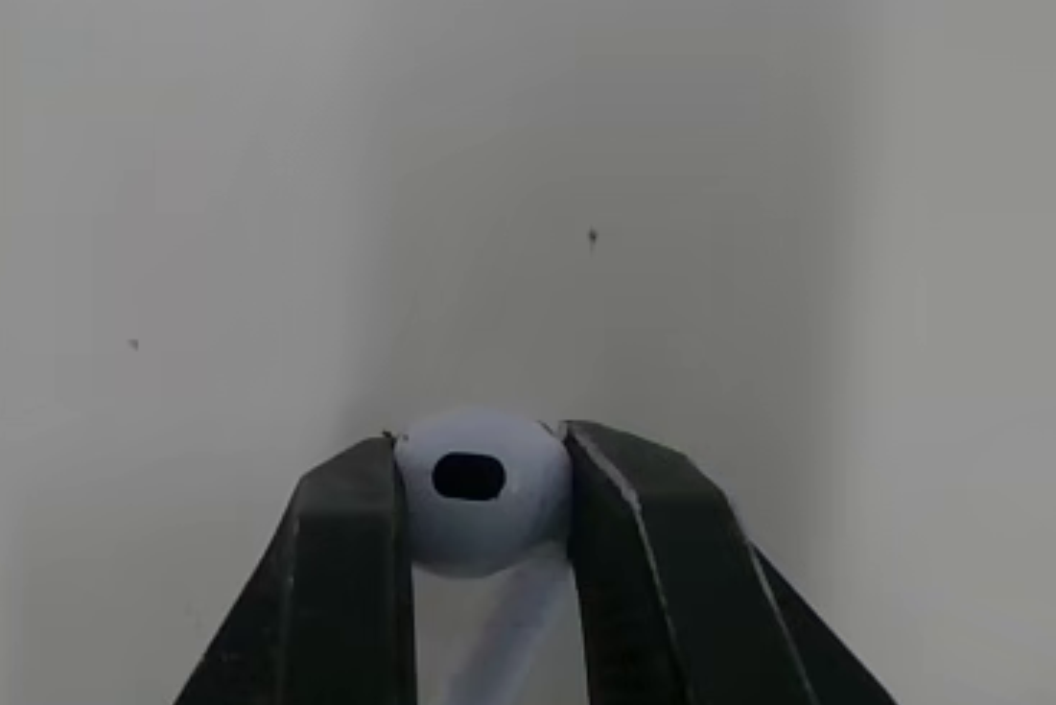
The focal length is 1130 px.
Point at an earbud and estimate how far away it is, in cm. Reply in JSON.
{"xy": [479, 476], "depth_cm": 9.7}
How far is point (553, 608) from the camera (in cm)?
10.3
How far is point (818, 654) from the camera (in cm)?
6.8
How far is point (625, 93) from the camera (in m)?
0.10
